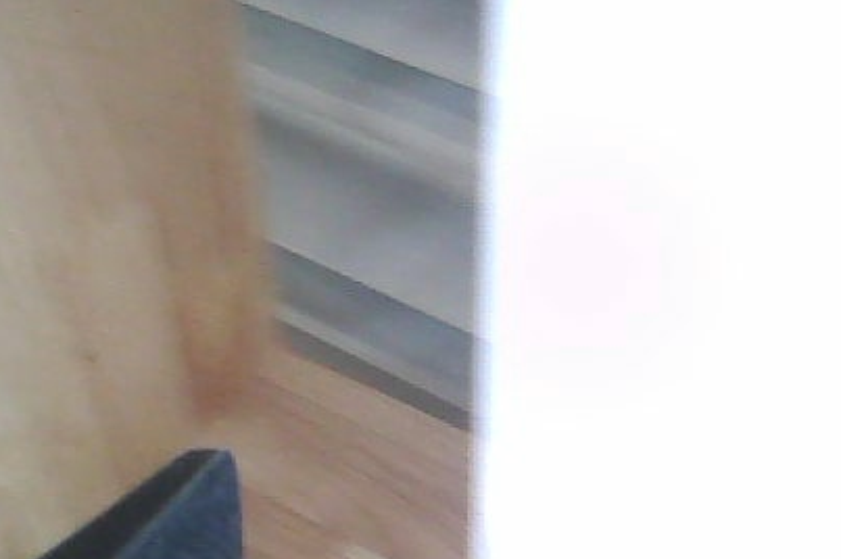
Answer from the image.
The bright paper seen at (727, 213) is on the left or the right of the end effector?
Looks like right.

